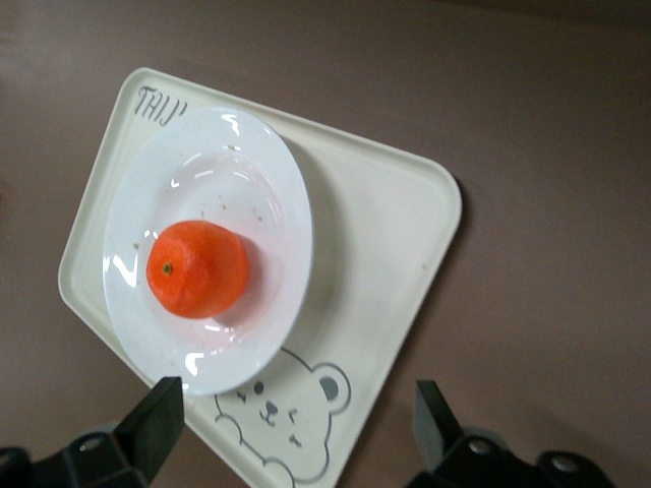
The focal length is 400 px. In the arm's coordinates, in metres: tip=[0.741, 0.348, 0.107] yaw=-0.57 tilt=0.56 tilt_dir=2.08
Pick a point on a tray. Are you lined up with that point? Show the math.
Tray: pixel (376, 234)
Where the gripper would land: (390, 356)
Offset right in the image ≈ -0.008 m
Offset up in the image ≈ 0.081 m
Image right, in the arm's axes = (cos(yaw), sin(yaw)) = (cos(-0.57), sin(-0.57)) = (0.842, -0.540)
Image up, in the arm's axes = (-sin(yaw), cos(yaw)) = (0.540, 0.842)
Move = offset right × image right + offset up × image up = -0.008 × (0.842, -0.540) + 0.081 × (0.540, 0.842) = (0.037, 0.073) m
New position = tip + move = (0.741, 0.348) + (0.037, 0.073) = (0.778, 0.421) m
Distance to move = √(0.037² + 0.073²) = 0.082 m
Lined up (within 0.02 m)? 0.082 ≥ 0.02, so no
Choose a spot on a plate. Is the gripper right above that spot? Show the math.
Plate: pixel (244, 172)
Where the gripper would land: (390, 356)
Offset right in the image ≈ -0.127 m
Offset up in the image ≈ 0.146 m
Image right, in the arm's axes = (cos(yaw), sin(yaw)) = (cos(-0.57), sin(-0.57)) = (0.842, -0.540)
Image up, in the arm's axes = (-sin(yaw), cos(yaw)) = (0.540, 0.842)
Move = offset right × image right + offset up × image up = -0.127 × (0.842, -0.540) + 0.146 × (0.540, 0.842) = (-0.028, 0.192) m
New position = tip + move = (0.741, 0.348) + (-0.028, 0.192) = (0.713, 0.540) m
Distance to move = √((-0.028)² + 0.192²) = 0.194 m
Lined up (within 0.02 m)? 0.194 ≥ 0.02, so no
